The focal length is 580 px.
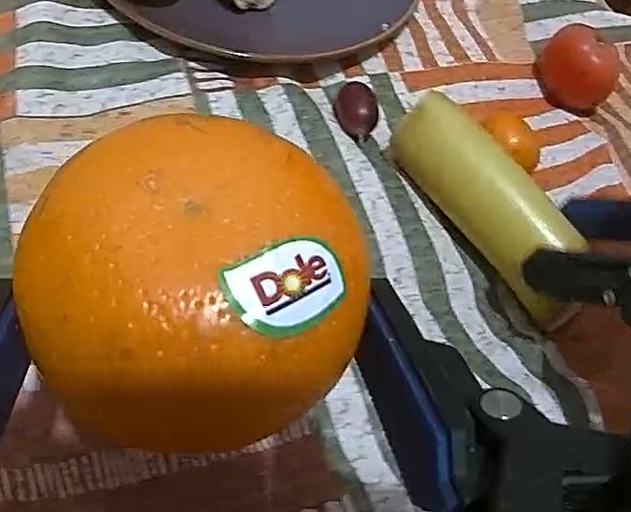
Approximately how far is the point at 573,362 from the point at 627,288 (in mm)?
57

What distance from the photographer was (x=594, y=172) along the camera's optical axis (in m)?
0.285

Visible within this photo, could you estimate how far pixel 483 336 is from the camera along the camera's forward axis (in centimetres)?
22.5

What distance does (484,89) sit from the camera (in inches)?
11.52

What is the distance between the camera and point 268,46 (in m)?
0.250

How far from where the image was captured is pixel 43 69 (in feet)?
0.713

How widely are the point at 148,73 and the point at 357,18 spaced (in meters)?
0.111

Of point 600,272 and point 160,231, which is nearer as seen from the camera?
point 160,231

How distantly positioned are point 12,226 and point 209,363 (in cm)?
14.5

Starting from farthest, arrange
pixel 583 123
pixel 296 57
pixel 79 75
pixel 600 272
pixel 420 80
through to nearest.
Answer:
pixel 583 123 → pixel 420 80 → pixel 296 57 → pixel 79 75 → pixel 600 272

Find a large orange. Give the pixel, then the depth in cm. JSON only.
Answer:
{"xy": [190, 277], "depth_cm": 8.5}

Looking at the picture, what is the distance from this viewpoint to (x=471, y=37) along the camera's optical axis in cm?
30.8

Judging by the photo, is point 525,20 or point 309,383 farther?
point 525,20

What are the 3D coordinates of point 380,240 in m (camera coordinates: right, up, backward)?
(0.026, 0.006, -0.229)

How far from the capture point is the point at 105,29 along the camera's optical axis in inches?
9.28

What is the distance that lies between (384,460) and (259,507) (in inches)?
1.68

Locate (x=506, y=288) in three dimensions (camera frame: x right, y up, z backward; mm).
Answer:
(81, -16, -236)

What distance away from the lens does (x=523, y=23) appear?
0.329 meters
